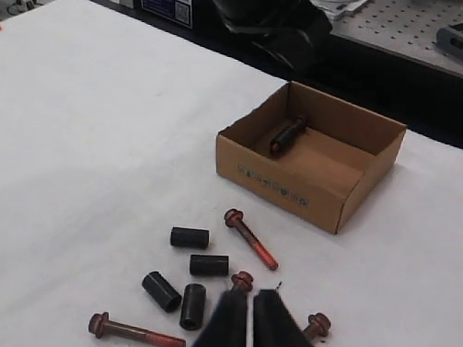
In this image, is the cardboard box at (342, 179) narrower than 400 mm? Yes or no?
yes

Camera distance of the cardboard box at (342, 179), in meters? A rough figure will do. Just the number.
0.49

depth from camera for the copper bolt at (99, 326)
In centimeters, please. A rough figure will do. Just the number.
34

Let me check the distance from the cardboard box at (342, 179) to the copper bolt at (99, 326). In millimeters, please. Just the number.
289

